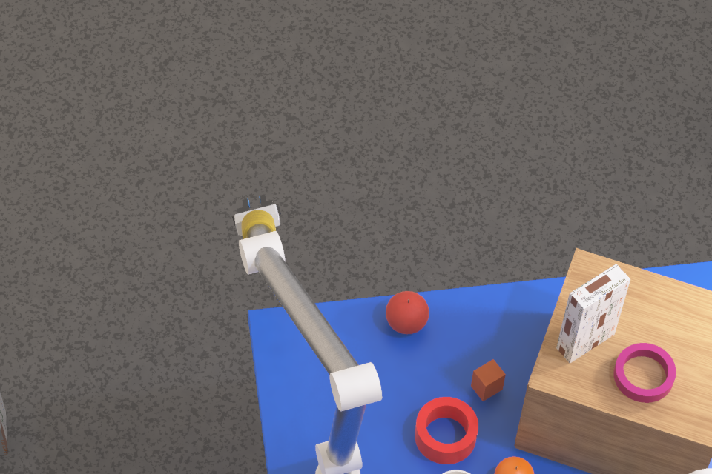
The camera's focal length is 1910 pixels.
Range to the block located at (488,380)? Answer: 343 centimetres.
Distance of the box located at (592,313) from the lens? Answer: 313 centimetres.
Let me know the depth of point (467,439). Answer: 337 centimetres.
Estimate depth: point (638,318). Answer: 330 centimetres.
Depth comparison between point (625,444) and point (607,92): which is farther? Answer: Point (607,92).
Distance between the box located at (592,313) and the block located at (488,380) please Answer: 35 centimetres.
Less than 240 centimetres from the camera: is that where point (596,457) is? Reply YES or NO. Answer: NO.
